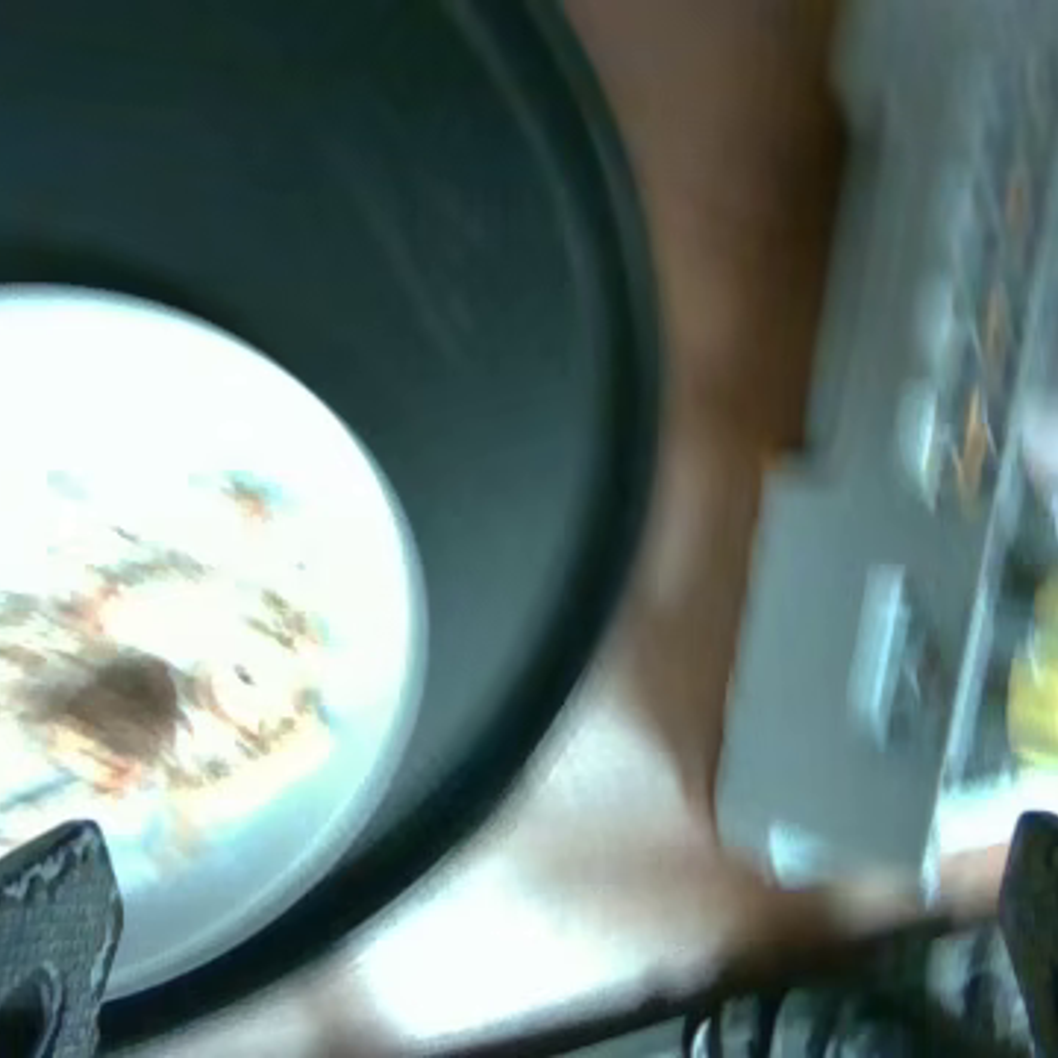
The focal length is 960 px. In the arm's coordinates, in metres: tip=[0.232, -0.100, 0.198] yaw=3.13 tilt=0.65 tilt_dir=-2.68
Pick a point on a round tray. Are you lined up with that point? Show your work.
Round tray: at (504, 351)
Going straight down, the gripper lands at: (153, 547)
Gap right in the picture ≈ 0.117 m
Gap up in the picture ≈ 0.053 m
Picture right, in the arm's axes = (cos(yaw), sin(yaw)) = (cos(3.13), sin(3.13)) = (-1.000, 0.012)
Picture up, in the arm's axes = (-sin(yaw), cos(yaw)) = (-0.012, -1.000)
Move = gap right × picture right + gap up × picture up = 0.117 × (-1.000, 0.012) + 0.053 × (-0.012, -1.000) = (-0.118, -0.052) m
Goal = tip + move = (0.232, -0.100) + (-0.118, -0.052) = (0.114, -0.152) m
Distance to move = √((-0.118)² + (-0.052)²) = 0.129 m
Lined up (within 0.02 m)? 0.129 ≥ 0.02, so no
